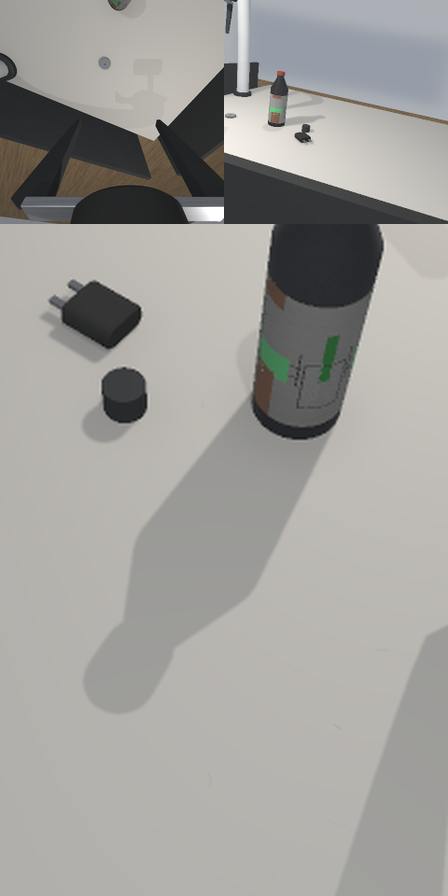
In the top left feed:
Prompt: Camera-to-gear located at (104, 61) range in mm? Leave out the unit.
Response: 424

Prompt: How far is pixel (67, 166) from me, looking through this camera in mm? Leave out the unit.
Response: 2062

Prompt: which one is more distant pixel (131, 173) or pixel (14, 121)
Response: pixel (131, 173)

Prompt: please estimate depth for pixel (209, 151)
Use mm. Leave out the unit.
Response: 456

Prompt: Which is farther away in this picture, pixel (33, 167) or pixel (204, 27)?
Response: pixel (33, 167)

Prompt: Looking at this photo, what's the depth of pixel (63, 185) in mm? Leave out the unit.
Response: 2354

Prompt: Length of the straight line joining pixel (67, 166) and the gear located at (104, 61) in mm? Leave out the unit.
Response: 2092

